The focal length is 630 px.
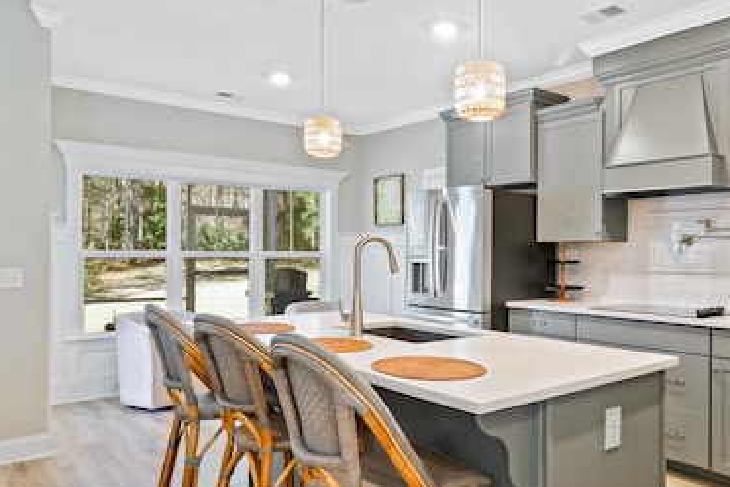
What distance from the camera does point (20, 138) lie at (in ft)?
13.3

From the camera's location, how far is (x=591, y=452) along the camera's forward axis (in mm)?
1677

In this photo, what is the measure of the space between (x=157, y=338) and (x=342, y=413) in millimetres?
1301

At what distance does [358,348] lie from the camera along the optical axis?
2227 mm

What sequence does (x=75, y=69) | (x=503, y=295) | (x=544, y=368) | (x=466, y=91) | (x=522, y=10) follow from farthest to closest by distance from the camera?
(x=75, y=69) > (x=503, y=295) > (x=522, y=10) > (x=466, y=91) > (x=544, y=368)

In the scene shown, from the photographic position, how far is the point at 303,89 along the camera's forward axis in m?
5.62

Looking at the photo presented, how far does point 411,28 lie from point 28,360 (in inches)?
120

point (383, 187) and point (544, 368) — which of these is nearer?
point (544, 368)

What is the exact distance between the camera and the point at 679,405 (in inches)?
126

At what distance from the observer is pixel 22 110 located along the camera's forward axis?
4058 mm

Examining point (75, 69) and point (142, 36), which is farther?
point (75, 69)

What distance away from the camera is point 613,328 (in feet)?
11.7

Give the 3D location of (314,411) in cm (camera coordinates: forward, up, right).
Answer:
(154, -41, -11)

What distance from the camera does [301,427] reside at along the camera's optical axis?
5.29 ft

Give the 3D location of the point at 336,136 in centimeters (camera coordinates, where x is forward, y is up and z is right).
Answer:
(341, 56, -13)

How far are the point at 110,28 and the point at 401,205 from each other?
303 centimetres

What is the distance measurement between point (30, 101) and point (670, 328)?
3904 millimetres

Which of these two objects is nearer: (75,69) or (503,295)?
(503,295)

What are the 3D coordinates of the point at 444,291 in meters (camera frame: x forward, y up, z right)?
(4.77, -0.37, 0.62)

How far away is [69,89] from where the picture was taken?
566cm

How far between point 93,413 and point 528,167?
379 centimetres

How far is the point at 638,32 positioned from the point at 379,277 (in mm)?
3647

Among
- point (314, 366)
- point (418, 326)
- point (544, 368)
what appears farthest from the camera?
point (418, 326)
